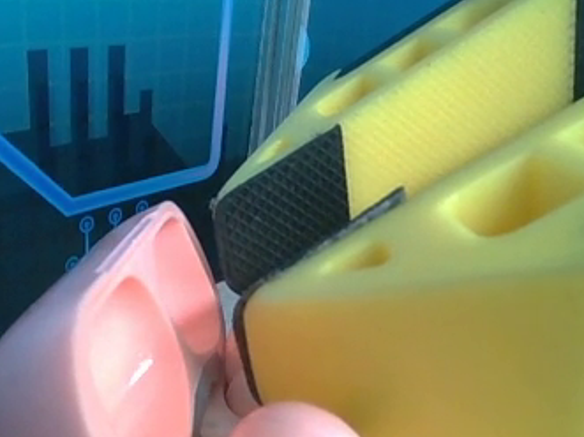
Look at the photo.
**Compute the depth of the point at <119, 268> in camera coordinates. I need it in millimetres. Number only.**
63

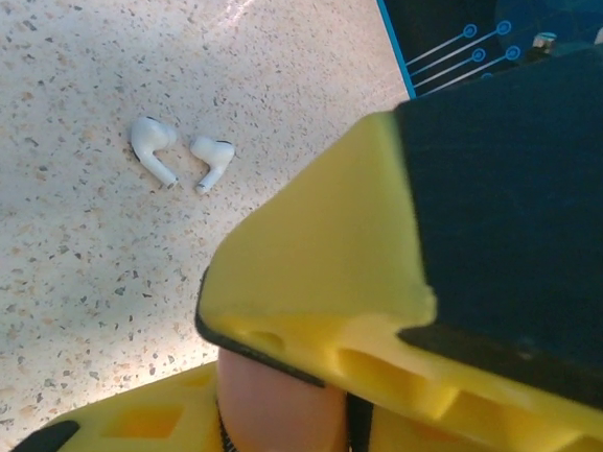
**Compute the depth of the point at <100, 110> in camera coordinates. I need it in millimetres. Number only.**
176

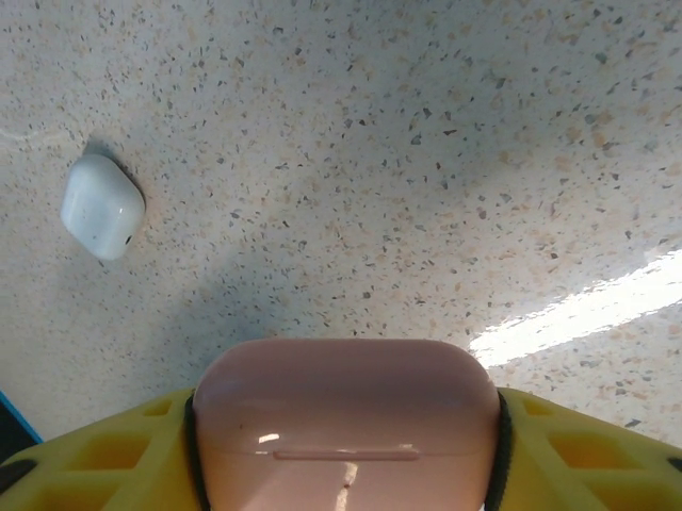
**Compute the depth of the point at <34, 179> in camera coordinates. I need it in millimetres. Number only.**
272

